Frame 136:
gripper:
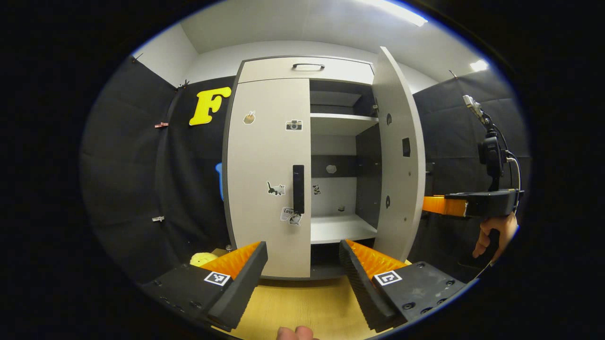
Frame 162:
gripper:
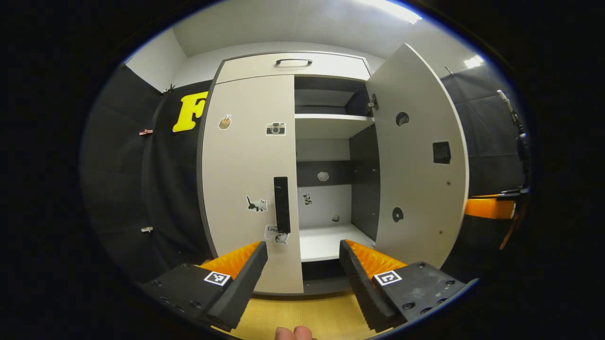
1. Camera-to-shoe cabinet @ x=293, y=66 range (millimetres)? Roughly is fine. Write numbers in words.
Three hundred sixty-nine millimetres.
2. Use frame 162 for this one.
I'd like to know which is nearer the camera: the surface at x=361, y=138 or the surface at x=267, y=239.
The surface at x=267, y=239.
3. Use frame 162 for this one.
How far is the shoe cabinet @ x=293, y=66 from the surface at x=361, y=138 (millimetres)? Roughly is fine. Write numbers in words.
Three hundred seventy-nine millimetres.
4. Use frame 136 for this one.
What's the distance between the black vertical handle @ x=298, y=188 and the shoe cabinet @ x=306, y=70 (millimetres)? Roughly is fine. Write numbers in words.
Four hundred sixty-two millimetres.
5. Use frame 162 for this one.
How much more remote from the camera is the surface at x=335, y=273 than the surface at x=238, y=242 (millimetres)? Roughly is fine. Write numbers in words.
One hundred seventy-one millimetres.
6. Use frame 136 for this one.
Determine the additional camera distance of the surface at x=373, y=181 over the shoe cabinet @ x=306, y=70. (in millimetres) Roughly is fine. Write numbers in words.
One hundred sixteen millimetres.
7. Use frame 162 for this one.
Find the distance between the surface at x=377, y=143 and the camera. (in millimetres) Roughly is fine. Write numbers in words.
Four hundred sixteen millimetres.
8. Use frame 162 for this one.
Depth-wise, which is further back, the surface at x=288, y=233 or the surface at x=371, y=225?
The surface at x=371, y=225.
